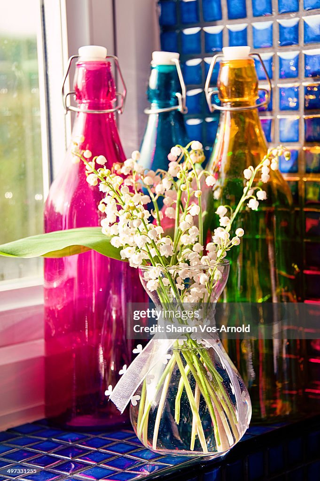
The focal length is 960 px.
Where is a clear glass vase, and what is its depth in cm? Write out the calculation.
Pixel: (191, 382)
Opposite edges: (187, 267), (192, 454)
Size in the image = sqrt((192 - 187)^2 + (454 - 267)^2) = 187 px
Real size ≈ 14.0 cm
Distance = focal length * real size / size in the image = 960 * 14.0 / 187 = 71.9 cm
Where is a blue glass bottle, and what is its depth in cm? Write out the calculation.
Pixel: (164, 112)
Opposite edges: (158, 168), (170, 52)
Size in the image = sqrt((170 - 158)^2 + (168 - 52)^2) = 117 px
Real size ≈ 10.1 cm
Distance = focal length * real size / size in the image = 960 * 10.1 / 117 = 82.9 cm
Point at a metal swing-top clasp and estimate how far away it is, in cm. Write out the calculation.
Pixel: (215, 90)
Opposite edges: (204, 89), (272, 86)
Size in the image = sqrt((272 - 204)^2 + (89 - 86)^2) = 68 px
Real size ≈ 5.8 cm
Distance = focal length * real size / size in the image = 960 * 5.8 / 68 = 81.9 cm
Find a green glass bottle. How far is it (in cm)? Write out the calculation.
Pixel: (258, 243)
Opposite edges: (232, 49), (275, 419)
Size in the image = sqrt((275 - 232)^2 + (419 - 49)^2) = 372 px
Real size ≈ 31.0 cm
Distance = focal length * real size / size in the image = 960 * 31.0 / 372 = 80.0 cm
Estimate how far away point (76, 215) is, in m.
0.791
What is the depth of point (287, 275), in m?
0.813
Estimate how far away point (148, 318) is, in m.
0.791
